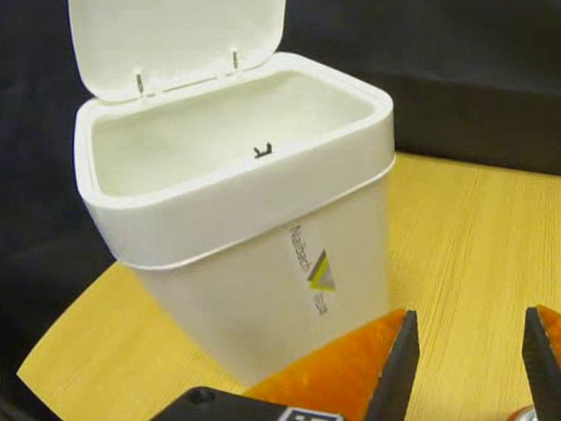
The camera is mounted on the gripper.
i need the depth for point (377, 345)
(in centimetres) 12.6 centimetres
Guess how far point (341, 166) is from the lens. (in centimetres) 21.4 centimetres
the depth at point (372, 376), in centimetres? 10.7 centimetres
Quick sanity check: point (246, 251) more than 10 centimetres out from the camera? yes
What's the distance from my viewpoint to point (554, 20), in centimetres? 36.1 centimetres
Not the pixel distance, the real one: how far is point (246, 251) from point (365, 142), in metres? 0.093 metres
